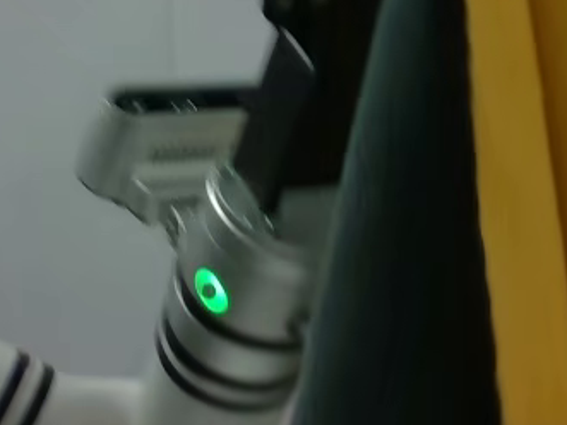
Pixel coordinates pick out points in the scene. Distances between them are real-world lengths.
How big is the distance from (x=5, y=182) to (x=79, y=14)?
0.133 meters

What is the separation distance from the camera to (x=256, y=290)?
1.317 feet

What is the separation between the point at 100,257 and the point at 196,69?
156 millimetres

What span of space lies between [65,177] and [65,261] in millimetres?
60

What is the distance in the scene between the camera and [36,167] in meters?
0.724

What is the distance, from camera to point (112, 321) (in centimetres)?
73.1

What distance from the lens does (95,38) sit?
2.435 feet

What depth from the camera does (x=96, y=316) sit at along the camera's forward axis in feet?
2.390

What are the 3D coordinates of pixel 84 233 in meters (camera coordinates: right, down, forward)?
(-0.141, 0.015, 0.730)

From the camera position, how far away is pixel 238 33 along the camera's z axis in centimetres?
77.1

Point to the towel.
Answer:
(396, 281)

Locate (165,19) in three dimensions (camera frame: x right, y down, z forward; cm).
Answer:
(-8.7, -14.2, 75.7)

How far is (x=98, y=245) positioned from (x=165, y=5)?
18.4 cm

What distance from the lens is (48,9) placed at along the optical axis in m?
0.735

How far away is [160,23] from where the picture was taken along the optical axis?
75.6 centimetres
